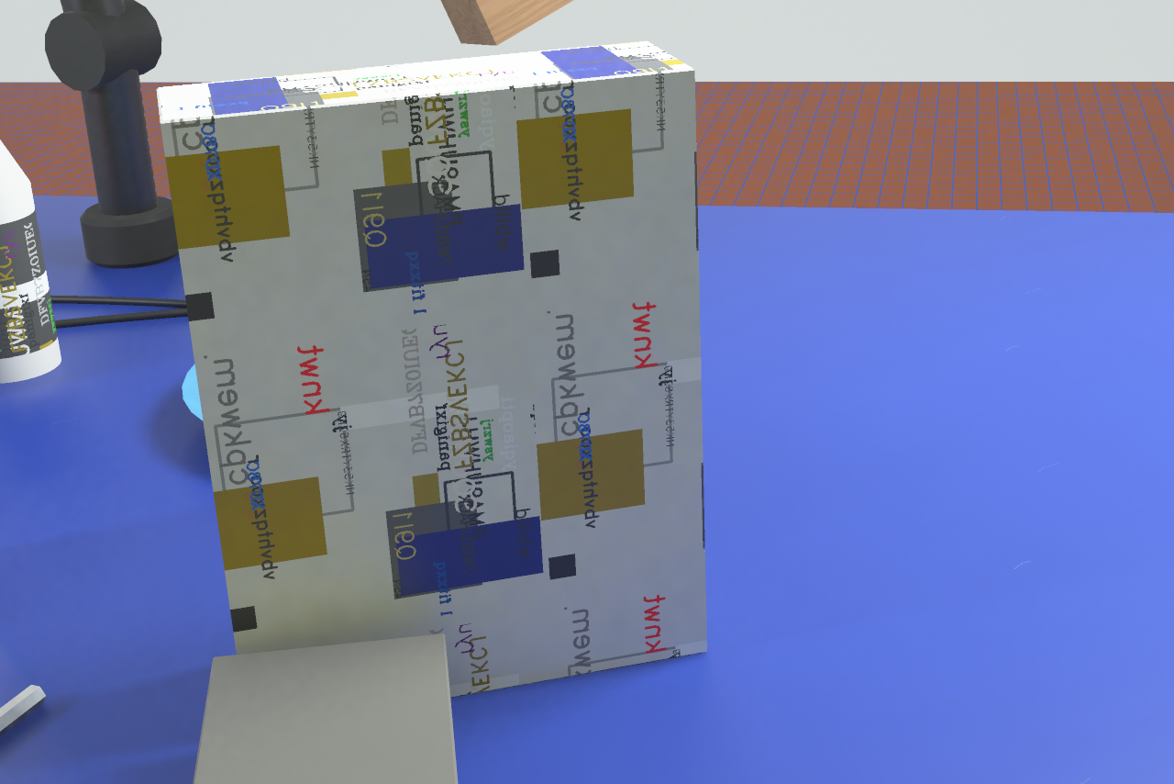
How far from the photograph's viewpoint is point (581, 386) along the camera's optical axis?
608 millimetres

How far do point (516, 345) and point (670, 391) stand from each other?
6.2cm

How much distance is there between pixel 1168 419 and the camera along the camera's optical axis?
0.851 m

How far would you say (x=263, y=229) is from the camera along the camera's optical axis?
1.830ft

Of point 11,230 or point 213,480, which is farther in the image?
point 11,230

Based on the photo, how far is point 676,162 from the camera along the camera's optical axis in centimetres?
58.6

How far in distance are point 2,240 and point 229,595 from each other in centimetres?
42.6

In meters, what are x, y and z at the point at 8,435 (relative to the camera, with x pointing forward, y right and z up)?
(0.900, -0.309, -0.023)

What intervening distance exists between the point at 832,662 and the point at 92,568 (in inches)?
13.11

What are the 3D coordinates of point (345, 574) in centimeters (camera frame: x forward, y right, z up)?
(61.1, -8.8, -6.6)

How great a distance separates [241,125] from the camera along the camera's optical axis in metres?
0.544

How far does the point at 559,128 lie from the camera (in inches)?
22.49

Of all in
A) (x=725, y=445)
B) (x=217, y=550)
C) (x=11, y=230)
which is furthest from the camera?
(x=11, y=230)

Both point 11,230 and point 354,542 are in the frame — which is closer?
point 354,542

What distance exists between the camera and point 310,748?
0.545 m

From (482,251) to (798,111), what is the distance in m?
4.238

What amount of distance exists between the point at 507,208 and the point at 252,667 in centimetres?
18.4

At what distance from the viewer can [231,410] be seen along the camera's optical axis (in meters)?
0.578

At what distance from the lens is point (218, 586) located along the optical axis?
28.85 inches

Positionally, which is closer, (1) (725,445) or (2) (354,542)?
(2) (354,542)

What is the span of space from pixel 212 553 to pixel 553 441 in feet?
0.734

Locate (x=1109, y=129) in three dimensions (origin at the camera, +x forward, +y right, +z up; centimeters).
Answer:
(435.8, 135.1, 67.7)

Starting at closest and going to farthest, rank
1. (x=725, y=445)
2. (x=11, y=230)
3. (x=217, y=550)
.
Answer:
1. (x=217, y=550)
2. (x=725, y=445)
3. (x=11, y=230)
